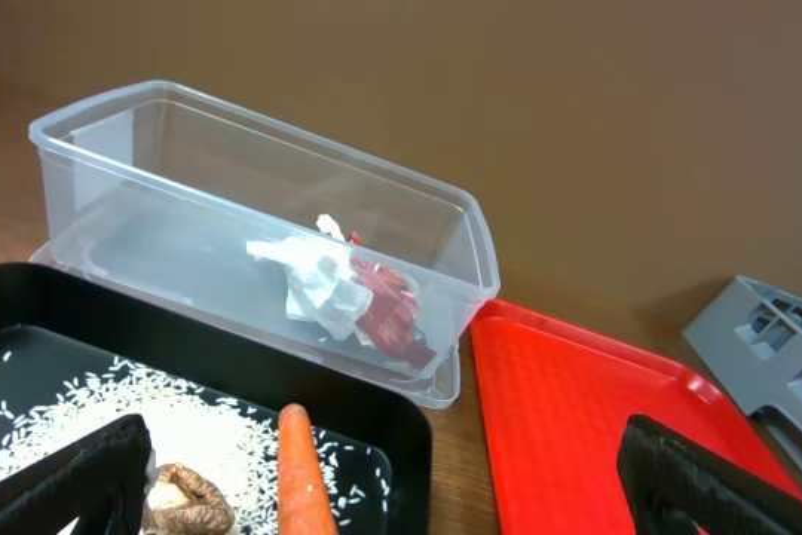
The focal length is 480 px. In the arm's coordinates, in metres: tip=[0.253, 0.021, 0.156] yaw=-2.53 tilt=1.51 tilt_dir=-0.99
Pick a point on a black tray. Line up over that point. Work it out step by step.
Black tray: pixel (3, 321)
Spot straight below the gripper: below the image
Gap right in the image ~ -0.181 m
Gap up in the image ~ 0.162 m
Image right, in the arm's axes = (cos(yaw), sin(yaw)) = (cos(-2.53), sin(-2.53)) = (-0.819, -0.574)
Image up, in the arm's axes = (-sin(yaw), cos(yaw)) = (0.574, -0.819)
Move = gap right * image right + gap up * image up = -0.181 * (-0.819, -0.574) + 0.162 * (0.574, -0.819) = (0.241, -0.029) m
Goal = tip + move = (0.253, 0.021) + (0.241, -0.029) = (0.494, -0.008) m
Length of the move = sqrt(0.241**2 + (-0.029)**2) = 0.243 m
Lined up to begin with (within 0.02 m)? 0.243 >= 0.02, so no
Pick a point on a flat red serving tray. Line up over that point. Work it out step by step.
Flat red serving tray: pixel (566, 416)
Spot straight below the gripper: below the image
Gap right in the image ~ 0.222 m
Gap up in the image ~ 0.223 m
Image right, in the arm's axes = (cos(yaw), sin(yaw)) = (cos(-2.53), sin(-2.53)) = (-0.819, -0.574)
Image up, in the arm's axes = (-sin(yaw), cos(yaw)) = (0.574, -0.819)
Move = gap right * image right + gap up * image up = 0.222 * (-0.819, -0.574) + 0.223 * (0.574, -0.819) = (-0.054, -0.310) m
Goal = tip + move = (0.253, 0.021) + (-0.054, -0.310) = (0.199, -0.289) m
Length of the move = sqrt((-0.054)**2 + (-0.310)**2) = 0.315 m
Lined up to begin with (within 0.02 m)? 0.315 >= 0.02, so no
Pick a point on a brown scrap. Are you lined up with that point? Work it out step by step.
Brown scrap: pixel (189, 498)
Spot straight below the gripper: below the image
Gap right in the image ~ -0.041 m
Gap up in the image ~ 0.065 m
Image right, in the arm's axes = (cos(yaw), sin(yaw)) = (cos(-2.53), sin(-2.53)) = (-0.819, -0.574)
Image up, in the arm's axes = (-sin(yaw), cos(yaw)) = (0.574, -0.819)
Move = gap right * image right + gap up * image up = -0.041 * (-0.819, -0.574) + 0.065 * (0.574, -0.819) = (0.071, -0.030) m
Goal = tip + move = (0.253, 0.021) + (0.071, -0.030) = (0.324, -0.009) m
Length of the move = sqrt(0.071**2 + (-0.030)**2) = 0.077 m
Lined up (within 0.02 m)? 0.077 >= 0.02, so no
